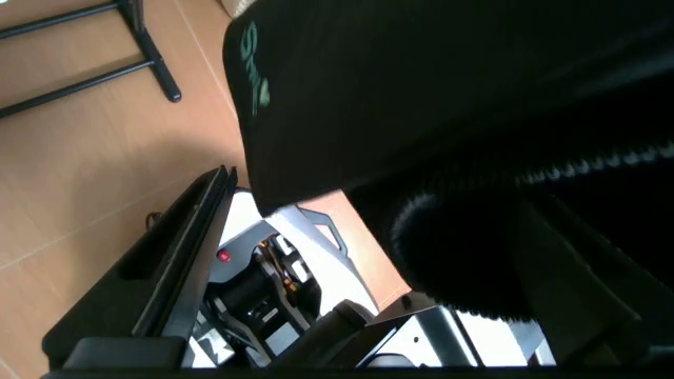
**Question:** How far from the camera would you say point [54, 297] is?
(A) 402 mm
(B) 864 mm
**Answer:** (B)

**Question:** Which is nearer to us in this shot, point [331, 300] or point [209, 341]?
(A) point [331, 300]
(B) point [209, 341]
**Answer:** (B)

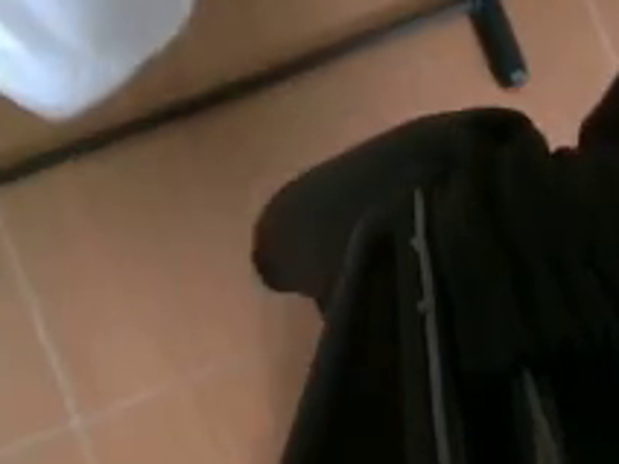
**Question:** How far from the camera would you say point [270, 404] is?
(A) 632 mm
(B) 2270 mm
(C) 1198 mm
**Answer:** (C)

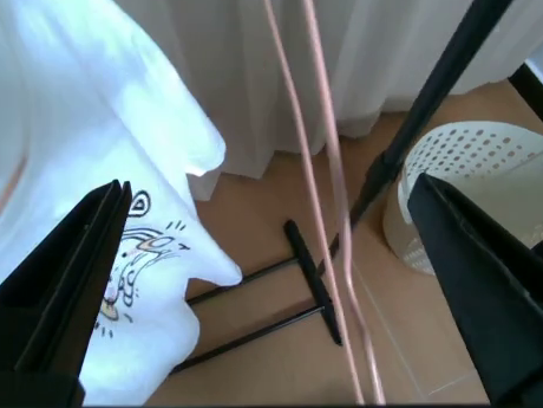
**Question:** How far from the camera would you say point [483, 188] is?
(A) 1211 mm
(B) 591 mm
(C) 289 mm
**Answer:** (A)

